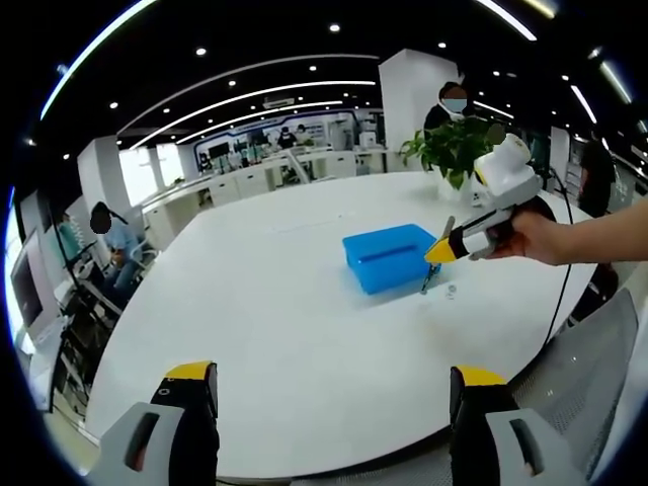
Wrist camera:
Q: Point to a blue container, then give the depth in centimetres.
A: (391,255), 43 cm
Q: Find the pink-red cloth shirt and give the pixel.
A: No pink-red cloth shirt in view
